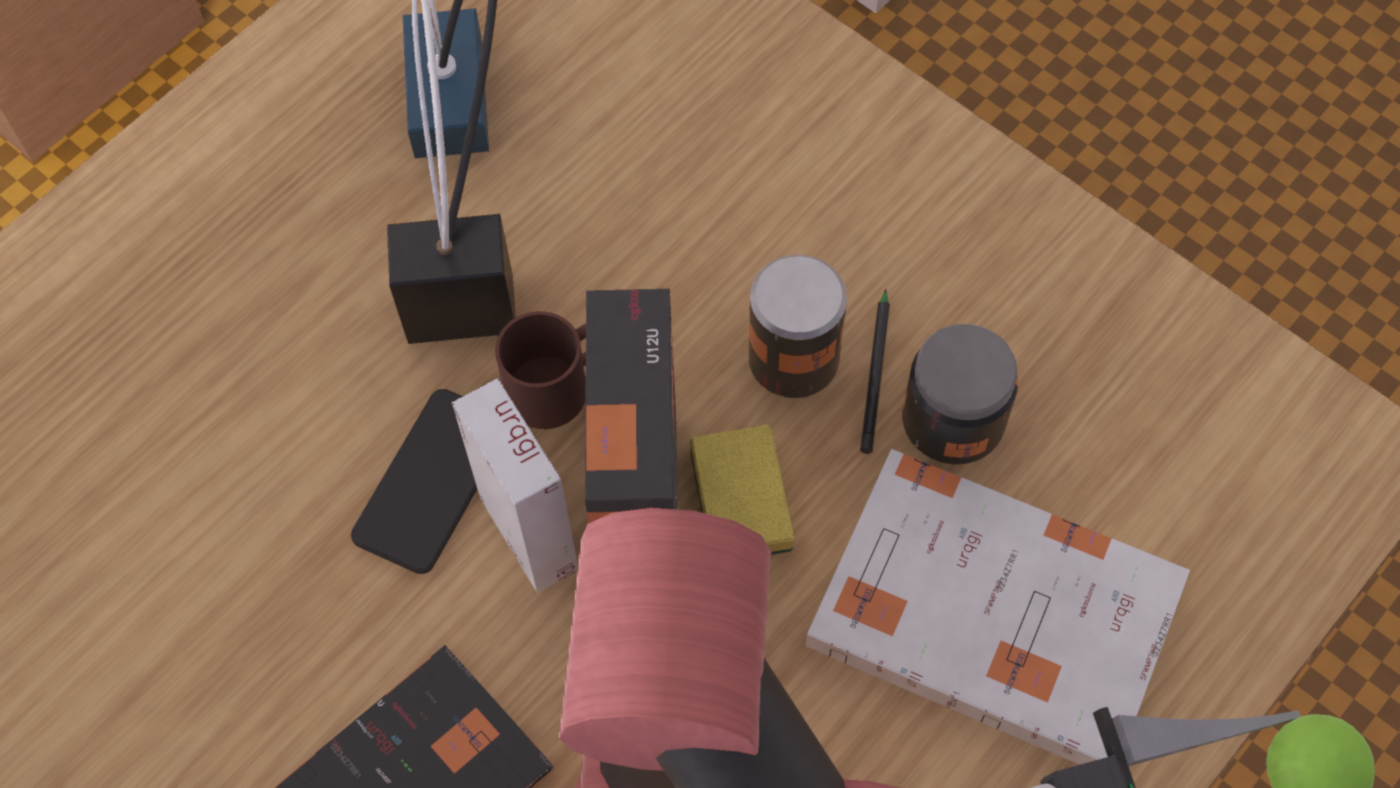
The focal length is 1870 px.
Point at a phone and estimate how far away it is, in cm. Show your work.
Position in the image: (420, 491)
Edges: (392, 461), (468, 504)
Span in pixels = √((468 - 392)² + (504 - 461)²) = 87 px
Real span ≈ 7.2 cm
Distance from the camera = focal length · real span / span in pixels = 1870 · 7.2 / 87 = 154.8 cm
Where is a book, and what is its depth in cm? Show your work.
Position in the image: (997, 608)
Edges: (848, 543), (1151, 674)
Span in pixels = √((1151 - 848)² + (674 - 543)²) = 330 px
Real span ≈ 24.2 cm
Distance from the camera = focal length · real span / span in pixels = 1870 · 24.2 / 330 = 137.1 cm
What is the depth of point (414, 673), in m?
1.399
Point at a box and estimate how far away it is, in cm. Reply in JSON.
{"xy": [517, 484], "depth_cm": 128.4}
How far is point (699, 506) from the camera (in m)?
1.467
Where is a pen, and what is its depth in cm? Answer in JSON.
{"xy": [875, 375], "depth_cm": 150.4}
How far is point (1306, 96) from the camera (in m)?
2.715
